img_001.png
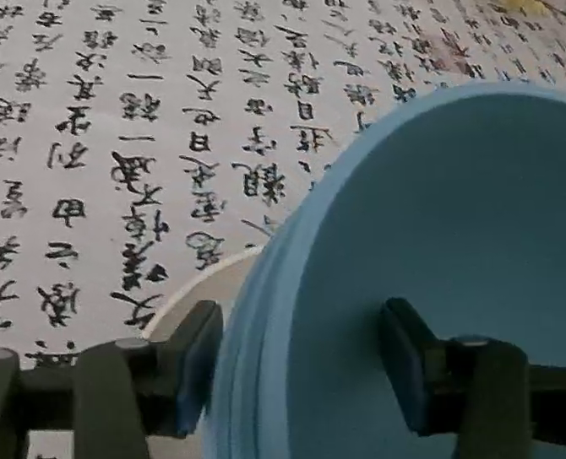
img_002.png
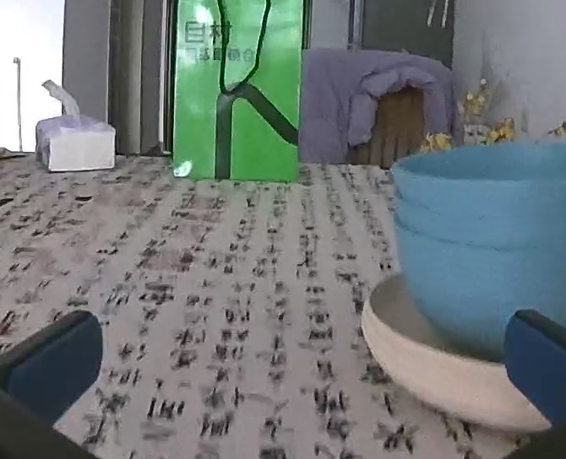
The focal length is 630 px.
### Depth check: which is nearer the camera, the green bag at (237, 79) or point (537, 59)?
the green bag at (237, 79)

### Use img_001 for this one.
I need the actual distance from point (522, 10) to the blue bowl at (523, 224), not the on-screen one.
54.1 cm

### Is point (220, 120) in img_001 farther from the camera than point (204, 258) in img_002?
nope

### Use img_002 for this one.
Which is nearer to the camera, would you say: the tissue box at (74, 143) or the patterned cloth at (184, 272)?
the patterned cloth

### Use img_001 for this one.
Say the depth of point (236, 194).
33.6 cm

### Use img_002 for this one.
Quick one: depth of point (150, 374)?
37.1 cm

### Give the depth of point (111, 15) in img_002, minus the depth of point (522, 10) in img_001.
322.0 cm

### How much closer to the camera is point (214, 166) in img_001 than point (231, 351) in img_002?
6.3 cm

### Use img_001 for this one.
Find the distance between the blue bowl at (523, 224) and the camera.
17.7 cm

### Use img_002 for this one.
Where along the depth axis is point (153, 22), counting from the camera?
484.6 cm

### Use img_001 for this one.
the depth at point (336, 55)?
45.2 cm

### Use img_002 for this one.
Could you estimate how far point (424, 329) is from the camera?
41.6 cm

